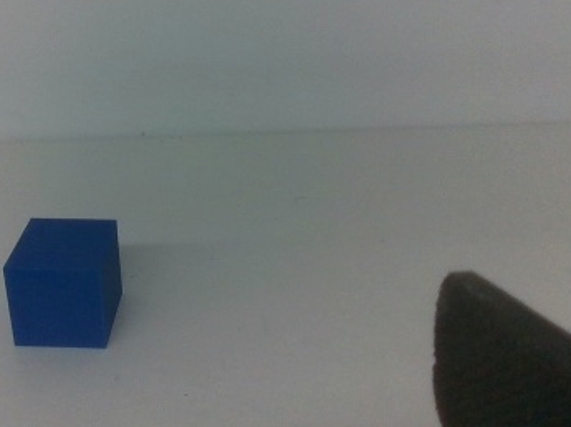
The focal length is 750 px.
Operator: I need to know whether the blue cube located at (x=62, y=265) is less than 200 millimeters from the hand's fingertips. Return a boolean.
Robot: false
